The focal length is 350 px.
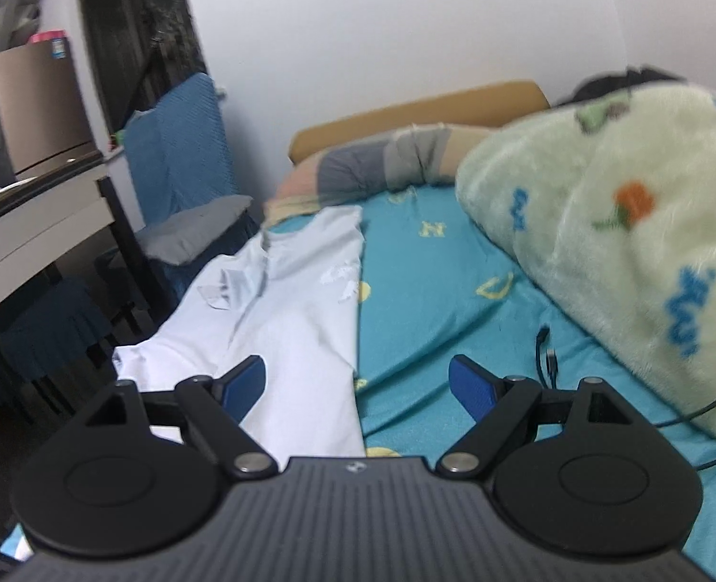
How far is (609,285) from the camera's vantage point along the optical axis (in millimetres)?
237

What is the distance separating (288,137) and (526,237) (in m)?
1.08

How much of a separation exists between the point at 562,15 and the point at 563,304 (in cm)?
104.3

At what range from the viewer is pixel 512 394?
8.4cm

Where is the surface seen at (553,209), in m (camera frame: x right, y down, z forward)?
(0.196, -0.080, 0.308)

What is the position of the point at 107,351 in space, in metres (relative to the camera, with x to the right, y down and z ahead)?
(-1.145, 0.287, 1.313)

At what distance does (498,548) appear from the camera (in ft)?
0.12

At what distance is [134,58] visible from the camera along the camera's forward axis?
122.2cm

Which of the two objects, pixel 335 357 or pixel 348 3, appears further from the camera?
pixel 348 3

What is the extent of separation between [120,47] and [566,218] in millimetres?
2093

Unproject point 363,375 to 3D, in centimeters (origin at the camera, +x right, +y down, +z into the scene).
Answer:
(0.5, 7.3, 30.1)

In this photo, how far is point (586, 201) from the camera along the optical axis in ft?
0.86

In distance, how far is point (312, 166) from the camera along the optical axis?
806mm

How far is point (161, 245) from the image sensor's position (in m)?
0.89

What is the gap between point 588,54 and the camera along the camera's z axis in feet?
2.44

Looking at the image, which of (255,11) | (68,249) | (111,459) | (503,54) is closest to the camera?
(111,459)

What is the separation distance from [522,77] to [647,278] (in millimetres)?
981

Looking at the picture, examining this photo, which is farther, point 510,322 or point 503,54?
point 503,54

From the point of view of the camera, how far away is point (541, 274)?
34.4 centimetres

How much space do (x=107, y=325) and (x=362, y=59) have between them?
1.28 meters

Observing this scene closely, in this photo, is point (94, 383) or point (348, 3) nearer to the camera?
point (348, 3)

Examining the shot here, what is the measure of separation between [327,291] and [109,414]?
384 mm

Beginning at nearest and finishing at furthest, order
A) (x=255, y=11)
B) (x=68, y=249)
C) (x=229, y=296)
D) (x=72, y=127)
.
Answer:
(x=229, y=296) → (x=68, y=249) → (x=255, y=11) → (x=72, y=127)
